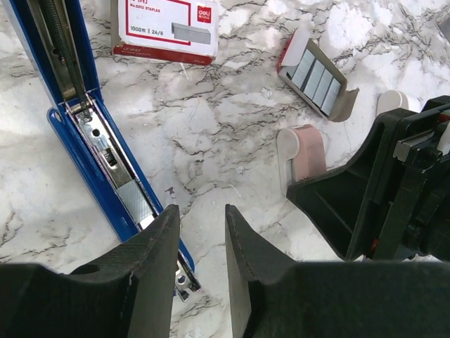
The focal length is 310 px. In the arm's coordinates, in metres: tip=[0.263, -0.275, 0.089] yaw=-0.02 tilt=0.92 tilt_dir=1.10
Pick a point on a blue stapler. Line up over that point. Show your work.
Blue stapler: pixel (100, 163)
Where the gripper would land: (155, 193)
Offset right in the image ≈ -0.038 m
Offset up in the image ≈ 0.022 m
Image right, in the arm's axes = (cos(yaw), sin(yaw)) = (cos(-0.02), sin(-0.02)) = (1.000, -0.020)
Image up, in the arm's axes = (-sin(yaw), cos(yaw)) = (0.020, 1.000)
Move = offset right * image right + offset up * image up = -0.038 * (1.000, -0.020) + 0.022 * (0.020, 1.000) = (-0.038, 0.023) m
Goal = tip + move = (0.263, -0.275) + (-0.038, 0.023) = (0.225, -0.252) m
Length of the move = sqrt((-0.038)^2 + 0.023^2) = 0.044 m
Already lined up (within 0.02 m)? 0.044 >= 0.02, so no
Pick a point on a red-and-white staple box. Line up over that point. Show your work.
Red-and-white staple box: pixel (167, 24)
Where the gripper would land: (155, 193)
Offset right in the image ≈ 0.005 m
Offset up in the image ≈ 0.109 m
Image right, in the arm's axes = (cos(yaw), sin(yaw)) = (cos(-0.02), sin(-0.02)) = (1.000, -0.020)
Image up, in the arm's axes = (-sin(yaw), cos(yaw)) = (0.020, 1.000)
Move = offset right * image right + offset up * image up = 0.005 * (1.000, -0.020) + 0.109 * (0.020, 1.000) = (0.007, 0.109) m
Goal = tip + move = (0.263, -0.275) + (0.007, 0.109) = (0.270, -0.166) m
Length of the move = sqrt(0.007^2 + 0.109^2) = 0.109 m
Already lined up (within 0.02 m)? 0.109 >= 0.02, so no
